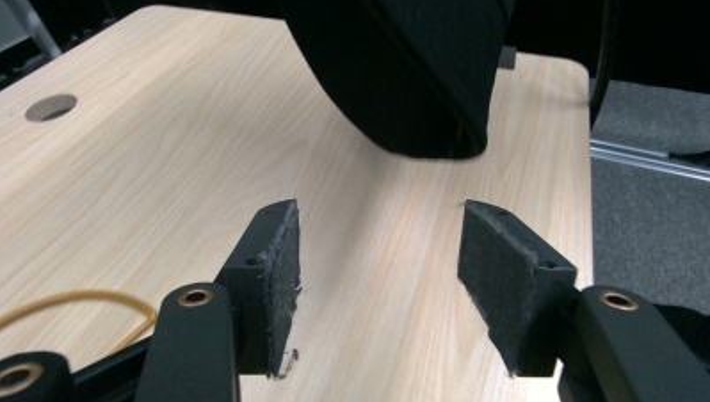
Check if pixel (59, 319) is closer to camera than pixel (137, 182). Yes.
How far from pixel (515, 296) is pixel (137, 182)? 32.5 centimetres.
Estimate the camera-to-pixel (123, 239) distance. 28.1 centimetres.
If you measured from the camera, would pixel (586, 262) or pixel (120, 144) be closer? Pixel (586, 262).
